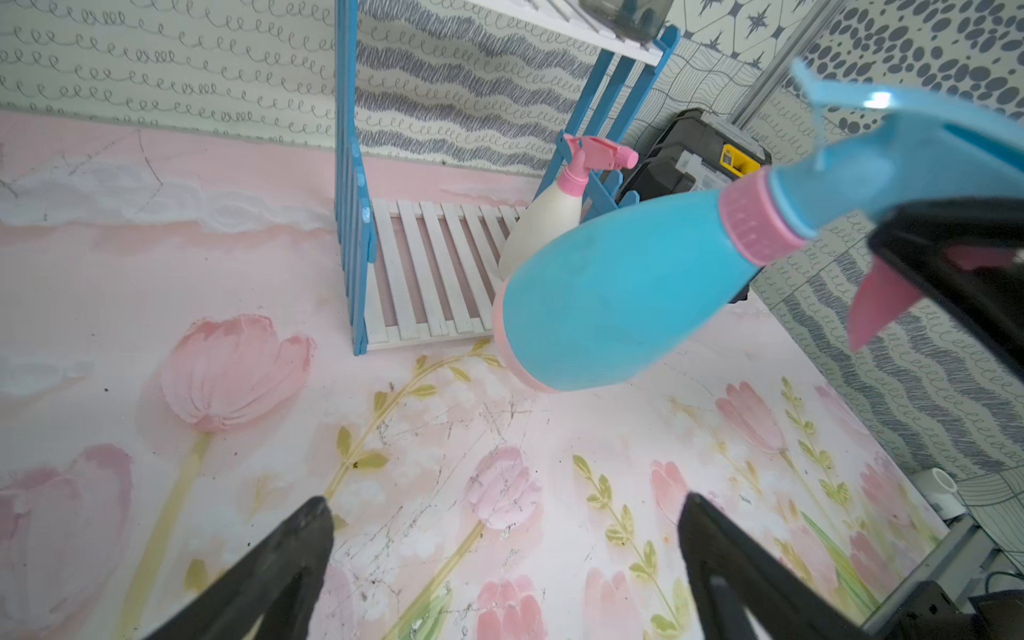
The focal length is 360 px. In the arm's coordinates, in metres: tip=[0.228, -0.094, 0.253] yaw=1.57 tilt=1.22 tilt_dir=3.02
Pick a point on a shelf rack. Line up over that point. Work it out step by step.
Shelf rack: pixel (421, 296)
Going straight down, the gripper lands at: (407, 606)
Error right in the image ~ -0.033 m, ignoring height (the point only appears right of the landing spot because of the viewpoint)
Error up in the image ~ 0.261 m
Image right, in the arm's axes = (cos(yaw), sin(yaw)) = (cos(1.57), sin(1.57)) = (0.001, 1.000)
Image up, in the arm's axes = (-sin(yaw), cos(yaw)) = (-1.000, 0.001)
Move = error right * image right + error up * image up = -0.033 * (0.001, 1.000) + 0.261 * (-1.000, 0.001) = (-0.261, -0.033) m
New position = tip + move = (0.228, -0.094) + (-0.261, -0.033) = (-0.033, -0.127) m
Distance to move = sqrt((-0.261)**2 + (-0.033)**2) = 0.263 m
Lined up already (within 0.02 m)? 0.263 >= 0.02, so no
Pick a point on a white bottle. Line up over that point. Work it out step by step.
White bottle: pixel (552, 214)
Going straight down, the gripper lands at: (407, 606)
Error right in the image ~ 0.087 m
Error up in the image ~ 0.311 m
Image right, in the arm's axes = (cos(yaw), sin(yaw)) = (cos(1.57), sin(1.57)) = (0.001, 1.000)
Image up, in the arm's axes = (-sin(yaw), cos(yaw)) = (-1.000, 0.001)
Move = error right * image right + error up * image up = 0.087 * (0.001, 1.000) + 0.311 * (-1.000, 0.001) = (-0.311, 0.087) m
New position = tip + move = (0.228, -0.094) + (-0.311, 0.087) = (-0.083, -0.007) m
Distance to move = sqrt((-0.311)**2 + 0.087**2) = 0.323 m
Lined up already (within 0.02 m)? 0.323 >= 0.02, so no
